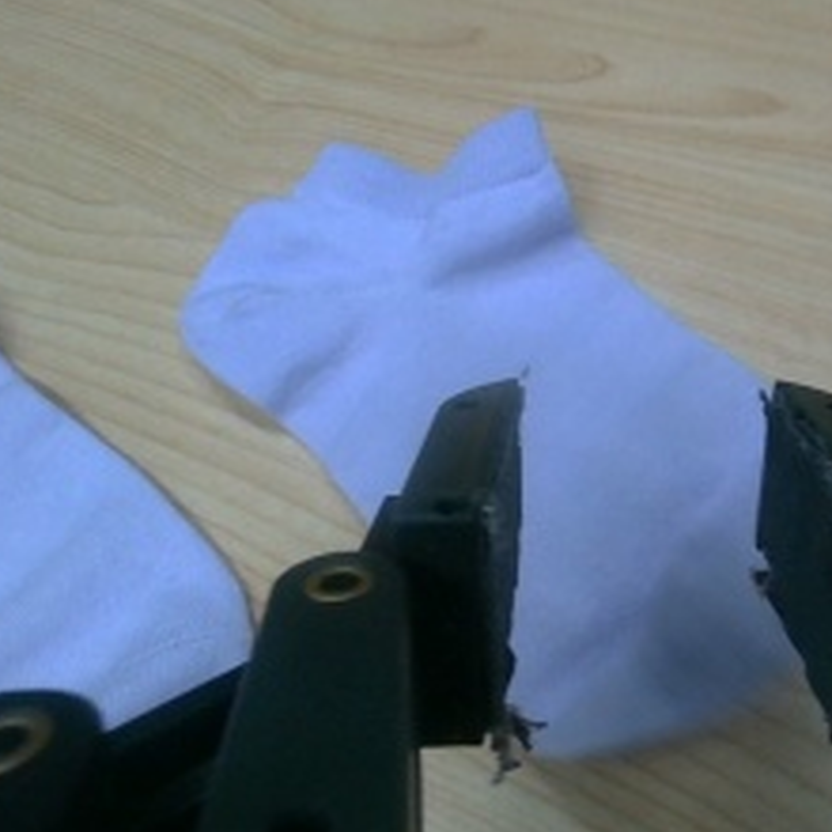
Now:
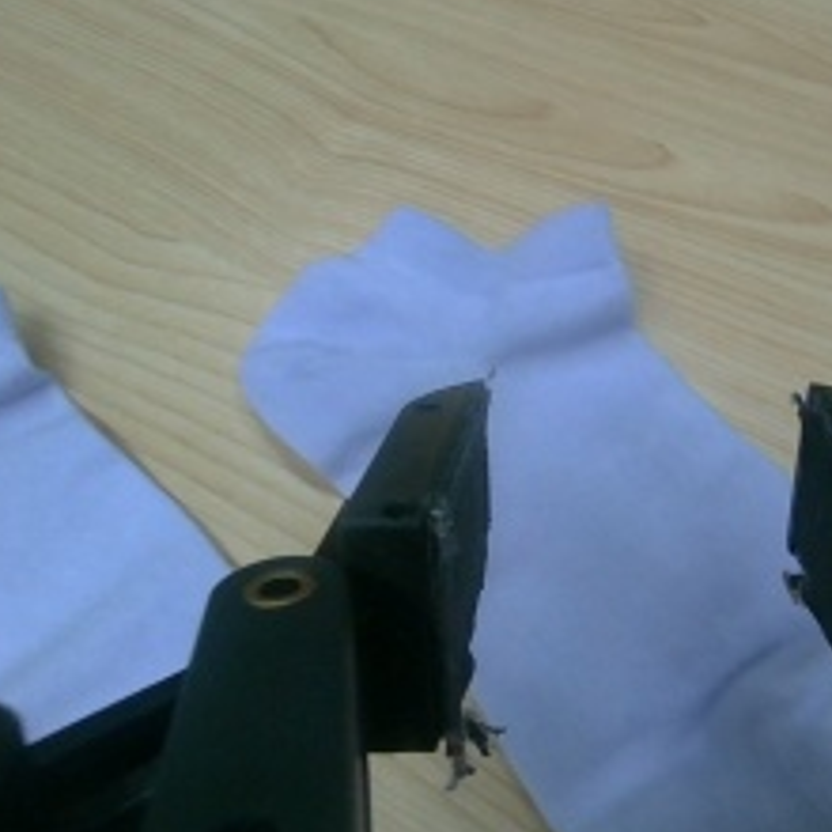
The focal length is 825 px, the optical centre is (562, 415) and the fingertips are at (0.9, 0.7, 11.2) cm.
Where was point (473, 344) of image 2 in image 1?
[413, 268]
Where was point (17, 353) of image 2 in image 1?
out of view
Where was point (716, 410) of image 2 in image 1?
[666, 308]
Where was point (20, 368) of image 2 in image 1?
out of view
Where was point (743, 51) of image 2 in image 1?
out of view
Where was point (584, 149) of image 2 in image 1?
[518, 68]
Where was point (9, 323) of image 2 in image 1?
out of view
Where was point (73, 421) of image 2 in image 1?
[15, 387]
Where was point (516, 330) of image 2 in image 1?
[455, 250]
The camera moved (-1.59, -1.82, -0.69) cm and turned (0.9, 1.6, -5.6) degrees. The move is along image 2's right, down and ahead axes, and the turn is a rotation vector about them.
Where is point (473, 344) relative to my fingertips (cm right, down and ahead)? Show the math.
Same point in image 1: (413, 268)
Lens distortion: small
Corrected for the turn = (413, 268) rotated by (-0.9, -1.6, 5.6) degrees = (404, 266)
Parallax in y = 266 - 344 = -78 px
Pixels from centre = 266 - 415 = -149 px
Depth = (focal length × move down - pixels from centre × move ahead) / parallax = (825 × (-1.82) - (-149) × (-0.69)) / (-78) = (-1501.5 - 102.81) / (-78) = -1604.31 / (-78) = 20.6 cm
Right of the camera = (x - centre x) × depth / focal length = (473 - 562) × 20.6 / 825 = -2.2 cm
Down from the camera = (y - centre y) × depth / focal length = (344 - 415) × 20.6 / 825 = -1.8 cm
Offset = (right, down, depth) - fingertips = (-2.2, -1.8, 20.6) - (0.9, 0.7, 11.2) = (-3.1, -2.5, 9.4) cm
If I closed now, would that point be between the fingertips? no
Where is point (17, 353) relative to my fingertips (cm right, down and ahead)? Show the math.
Same point in image 1: out of view, so can't triangulate
Depth by eye ≈ 19.7 cm
Right of the camera = (x - centre x) × depth / focal length = (17 - 562) × 19.7 / 825 = -13.0 cm
Down from the camera = (y - centre y) × depth / focal length = (353 - 415) × 19.7 / 825 = -1.5 cm
Offset = (right, down, depth) - fingertips = (-13.0, -1.5, 19.7) - (0.9, 0.7, 11.2) = (-13.9, -2.2, 8.5) cm
If I closed now, would that point be between the fingertips? no
